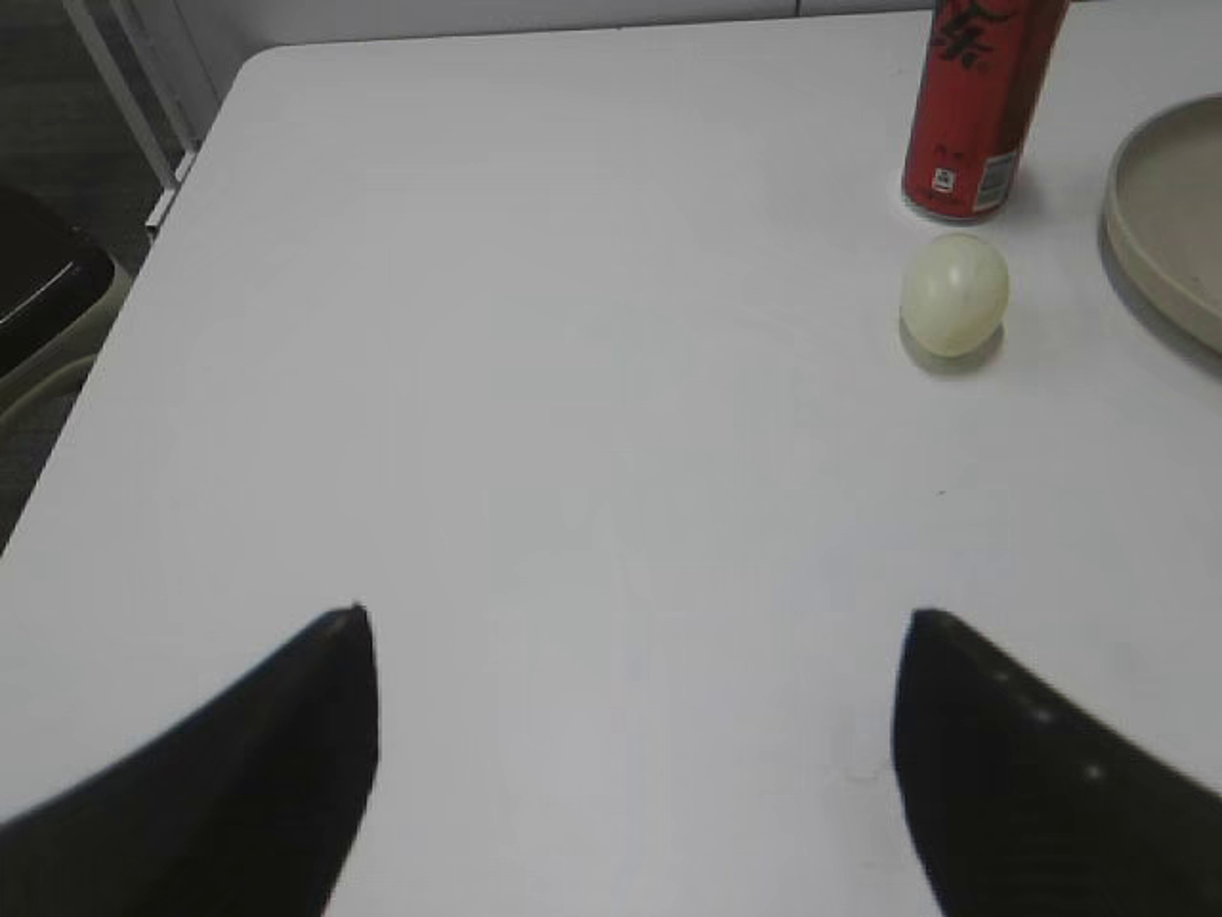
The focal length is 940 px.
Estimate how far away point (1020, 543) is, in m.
0.36
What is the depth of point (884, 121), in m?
0.53
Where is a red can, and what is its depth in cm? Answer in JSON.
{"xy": [978, 104], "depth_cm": 43.3}
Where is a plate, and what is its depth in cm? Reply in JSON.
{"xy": [1156, 218], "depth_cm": 45.3}
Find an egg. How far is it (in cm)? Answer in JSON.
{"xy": [955, 295], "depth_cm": 39.8}
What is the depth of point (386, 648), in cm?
35.9
